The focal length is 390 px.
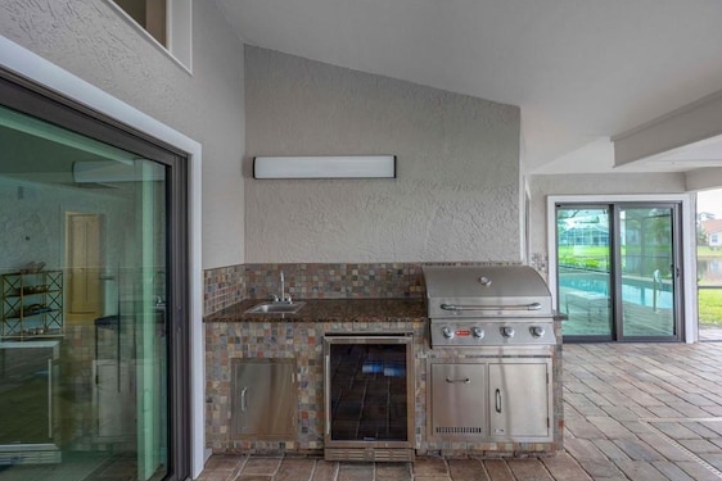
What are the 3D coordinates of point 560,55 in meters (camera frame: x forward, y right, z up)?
(2.46, 1.26, 1.16)

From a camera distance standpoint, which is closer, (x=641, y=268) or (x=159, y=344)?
(x=159, y=344)

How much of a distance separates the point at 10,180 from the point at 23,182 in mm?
48

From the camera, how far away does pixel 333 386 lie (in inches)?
98.8

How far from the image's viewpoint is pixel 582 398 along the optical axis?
11.5 ft

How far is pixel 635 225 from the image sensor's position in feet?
18.4

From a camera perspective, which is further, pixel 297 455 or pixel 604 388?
pixel 604 388

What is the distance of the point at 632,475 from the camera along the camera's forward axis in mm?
2290

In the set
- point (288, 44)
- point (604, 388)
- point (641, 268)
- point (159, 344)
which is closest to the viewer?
point (159, 344)

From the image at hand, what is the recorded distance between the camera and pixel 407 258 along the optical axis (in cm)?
325

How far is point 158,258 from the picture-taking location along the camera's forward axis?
7.36 ft

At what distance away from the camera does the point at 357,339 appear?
2502 mm

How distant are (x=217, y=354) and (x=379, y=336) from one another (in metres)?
1.07

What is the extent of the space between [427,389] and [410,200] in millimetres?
1508

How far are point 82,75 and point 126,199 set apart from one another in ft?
1.99

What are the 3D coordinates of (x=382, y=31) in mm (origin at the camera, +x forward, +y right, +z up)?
(2666, 145, 1410)

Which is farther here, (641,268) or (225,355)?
(641,268)

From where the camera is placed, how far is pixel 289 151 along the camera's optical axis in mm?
3352

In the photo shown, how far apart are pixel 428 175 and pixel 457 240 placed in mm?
599

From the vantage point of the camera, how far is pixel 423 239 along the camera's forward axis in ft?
10.6

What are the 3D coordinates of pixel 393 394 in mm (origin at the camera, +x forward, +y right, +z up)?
(2490, 213, -996)

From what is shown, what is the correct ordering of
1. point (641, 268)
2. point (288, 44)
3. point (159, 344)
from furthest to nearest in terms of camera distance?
point (641, 268) → point (288, 44) → point (159, 344)

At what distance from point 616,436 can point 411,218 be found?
2.21 metres
